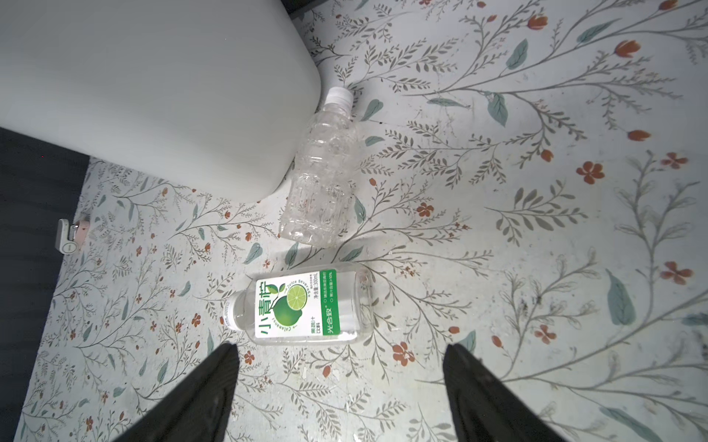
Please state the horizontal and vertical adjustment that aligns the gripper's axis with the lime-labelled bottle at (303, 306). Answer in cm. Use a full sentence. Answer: The sideways and vertical offset from the gripper's axis to the lime-labelled bottle at (303, 306) is 3.3 centimetres to the left and 8.6 centimetres down.
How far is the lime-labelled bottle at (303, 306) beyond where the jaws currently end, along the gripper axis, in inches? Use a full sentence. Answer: The lime-labelled bottle at (303, 306) lies ahead of the gripper tips, along the gripper axis, by 4.3 inches.
